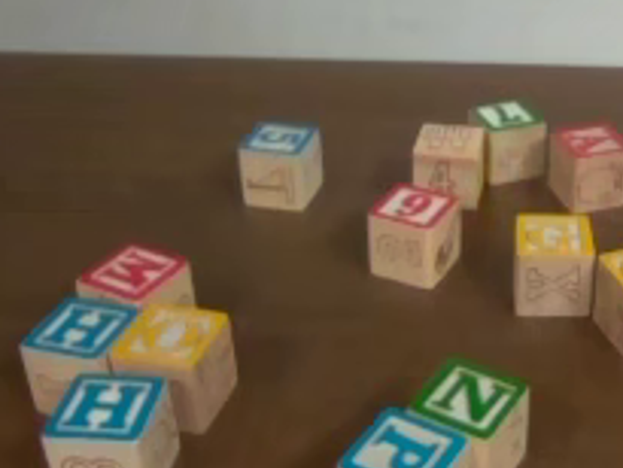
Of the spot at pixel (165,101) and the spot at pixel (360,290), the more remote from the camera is the spot at pixel (165,101).
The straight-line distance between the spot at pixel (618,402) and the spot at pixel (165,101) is 34.3 centimetres.
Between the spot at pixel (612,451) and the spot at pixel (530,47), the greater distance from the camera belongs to the spot at pixel (530,47).
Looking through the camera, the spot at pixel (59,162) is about 54.2 centimetres away.
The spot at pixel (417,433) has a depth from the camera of 30.4 centimetres.
